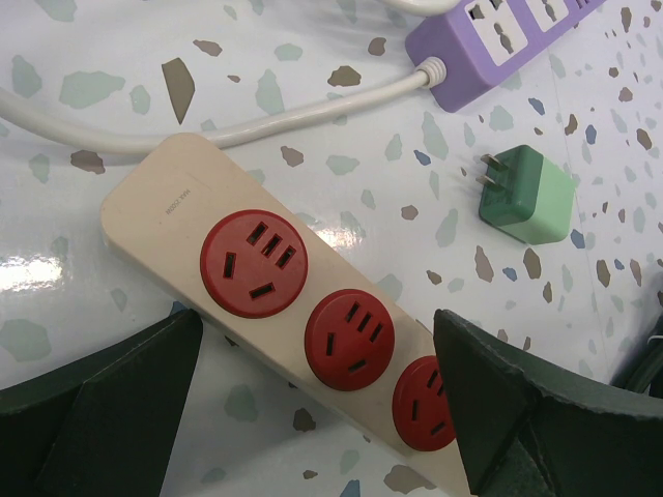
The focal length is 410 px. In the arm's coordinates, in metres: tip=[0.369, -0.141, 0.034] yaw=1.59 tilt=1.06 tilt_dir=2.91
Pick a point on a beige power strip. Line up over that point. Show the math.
Beige power strip: pixel (156, 207)
Spot straight below the gripper: (315, 318)
Error right in the image ≈ -0.056 m
Error up in the image ≈ 0.033 m
Image right, in the arm's axes = (cos(yaw), sin(yaw)) = (cos(1.59), sin(1.59)) = (-0.019, 1.000)
Image up, in the arm's axes = (-sin(yaw), cos(yaw)) = (-1.000, -0.019)
Move = error right × image right + error up × image up = -0.056 × (-0.019, 1.000) + 0.033 × (-1.000, -0.019) = (-0.032, -0.057) m
Goal = tip + move = (0.369, -0.141) + (-0.032, -0.057) = (0.337, -0.198) m
Distance to move = √((-0.032)² + (-0.057)²) = 0.065 m
Lined up already (within 0.02 m)? 0.065 ≥ 0.02, so no
